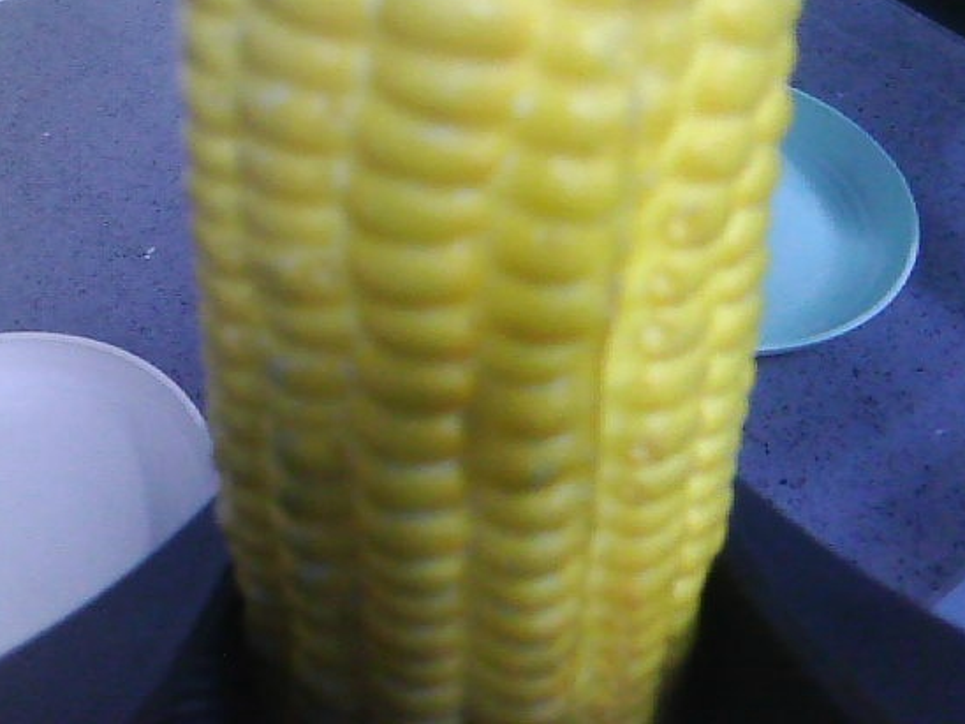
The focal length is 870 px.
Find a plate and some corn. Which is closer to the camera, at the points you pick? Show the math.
Plate: pixel (846, 214), depth ≈ 43.4 cm
Corn: pixel (488, 103), depth ≈ 5.8 cm
Compare the depths: 5.8 < 43.4
Closer: corn
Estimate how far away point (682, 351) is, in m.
0.071
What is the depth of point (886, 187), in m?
0.433
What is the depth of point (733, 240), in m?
0.071
